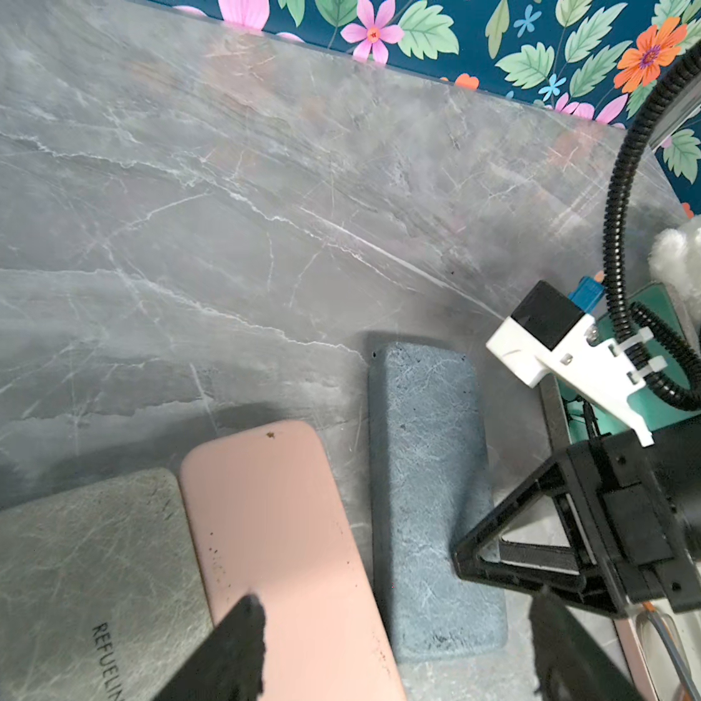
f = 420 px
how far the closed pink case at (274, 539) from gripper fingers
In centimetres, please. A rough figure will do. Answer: 12 cm
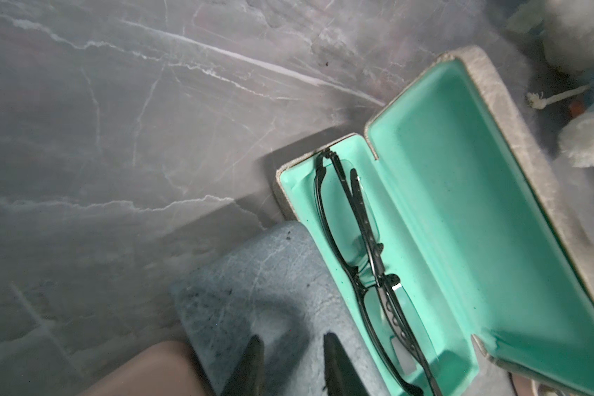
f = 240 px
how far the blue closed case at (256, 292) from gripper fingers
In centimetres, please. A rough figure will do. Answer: 3 cm
